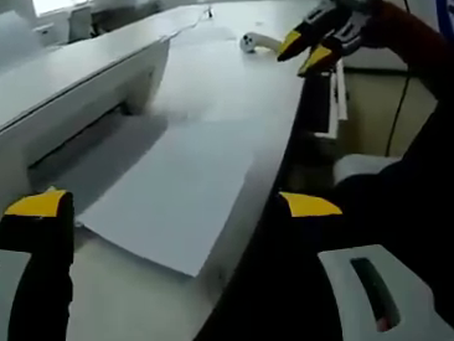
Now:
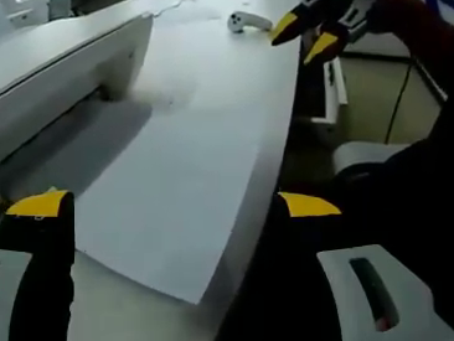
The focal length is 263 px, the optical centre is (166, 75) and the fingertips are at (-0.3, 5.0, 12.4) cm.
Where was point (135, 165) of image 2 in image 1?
[151, 170]
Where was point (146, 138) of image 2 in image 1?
[162, 148]
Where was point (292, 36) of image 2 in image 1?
[295, 53]
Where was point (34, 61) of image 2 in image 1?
[66, 79]
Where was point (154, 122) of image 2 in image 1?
[169, 134]
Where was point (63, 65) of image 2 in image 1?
[92, 84]
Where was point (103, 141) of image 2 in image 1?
[123, 150]
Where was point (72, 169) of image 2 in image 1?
[94, 174]
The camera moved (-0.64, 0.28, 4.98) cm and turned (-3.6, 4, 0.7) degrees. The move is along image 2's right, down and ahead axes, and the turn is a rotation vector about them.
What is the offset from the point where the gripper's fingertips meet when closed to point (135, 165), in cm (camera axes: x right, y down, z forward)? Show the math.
Same point in image 1: (151, 170)
Lens distortion: too large to triangulate
Depth by eye ≈ 25.9 cm
Right of the camera ≈ -3.2 cm
Down from the camera ≈ 9.3 cm
Offset = (right, down, depth) − fingertips = (-3.2, 9.3, 25.9) − (-0.3, 5.0, 12.4) = (-2.9, 4.3, 13.5) cm
Between the fingers? no
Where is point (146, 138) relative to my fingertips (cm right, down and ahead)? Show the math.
Same point in image 1: (162, 148)
Lens distortion: small
With the camera's turn undone = (162, 148) rotated by (3.6, -4, -0.7) degrees = (145, 131)
Parallax in y = 131 − 138 = -7 px, too small to triangulate
Depth by eye ≈ 30.2 cm
Right of the camera = (x − centre x) × depth / focal length = (146 − 166) × 30.2 / 263 = -2.3 cm
Down from the camera = (y − centre y) × depth / focal length = (138 − 75) × 30.2 / 263 = 7.2 cm
Offset = (right, down, depth) − fingertips = (-2.3, 7.2, 30.2) − (-0.3, 5.0, 12.4) = (-2.0, 2.2, 17.8) cm
Between the fingers? no
